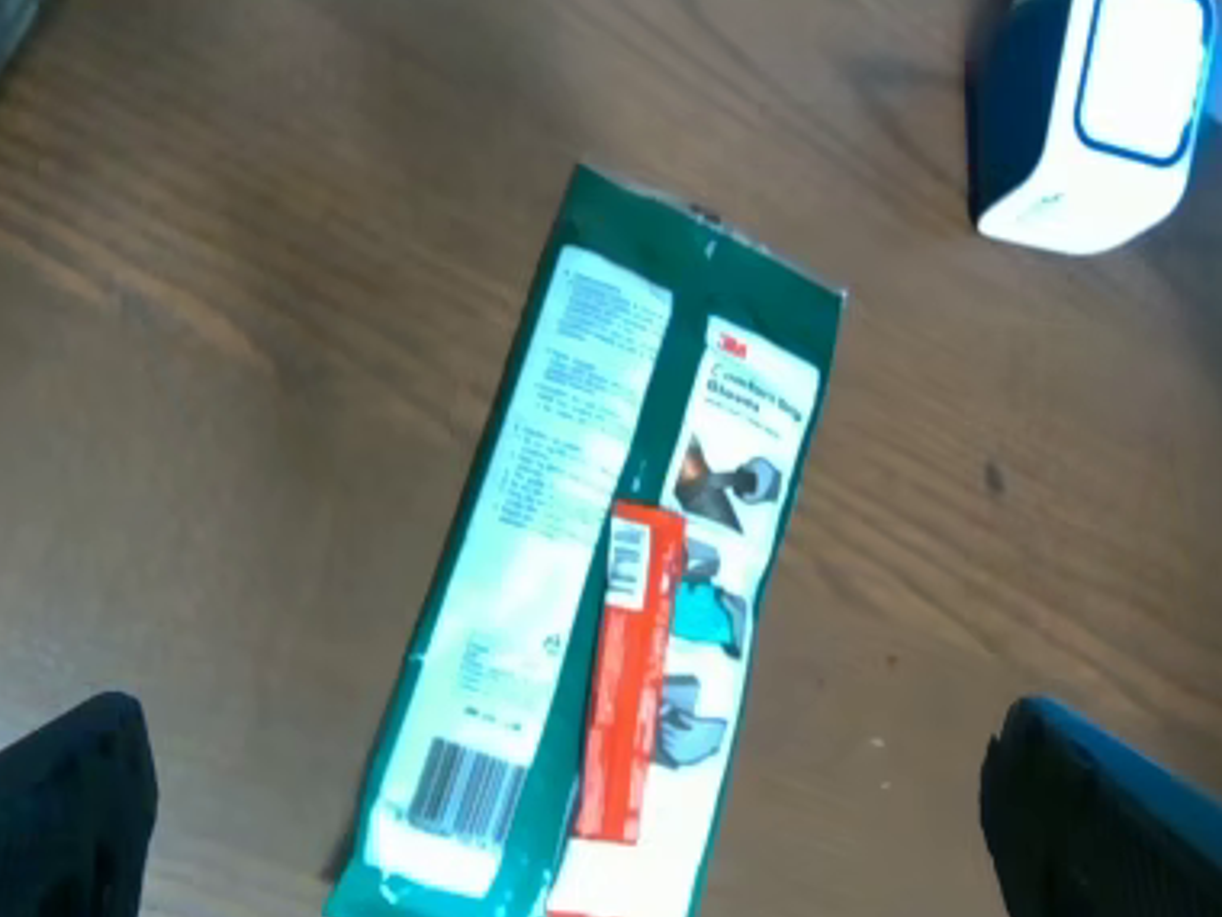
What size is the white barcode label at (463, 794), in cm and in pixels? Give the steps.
Actual span ≈ 3.6 cm
Opposite edges: (418, 780), (513, 811)
Span in pixels = √((513 - 418)² + (811 - 780)²) = 100 px
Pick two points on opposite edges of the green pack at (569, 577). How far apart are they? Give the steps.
Actual span ≈ 13.0 cm
Opposite edges: (447, 540), (754, 635)
Span in pixels = √((754 - 447)² + (635 - 540)²) = 321 px
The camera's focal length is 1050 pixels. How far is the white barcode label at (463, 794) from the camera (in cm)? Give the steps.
Distance = focal length · actual span / span in pixels = 1050 · 3.6 / 100 = 37.8 cm
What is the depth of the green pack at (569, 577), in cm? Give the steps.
Distance = focal length · actual span / span in pixels = 1050 · 13.0 / 321 = 42.5 cm
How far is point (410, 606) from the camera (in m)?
0.384
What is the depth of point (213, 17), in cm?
39.8
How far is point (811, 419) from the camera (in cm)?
45.6
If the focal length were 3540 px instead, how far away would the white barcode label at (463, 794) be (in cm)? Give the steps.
Distance = focal length · actual span / span in pixels = 3540 · 3.6 / 100 = 127.4 cm
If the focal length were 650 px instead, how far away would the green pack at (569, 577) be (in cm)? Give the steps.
Distance = focal length · actual span / span in pixels = 650 · 13.0 / 321 = 26.3 cm
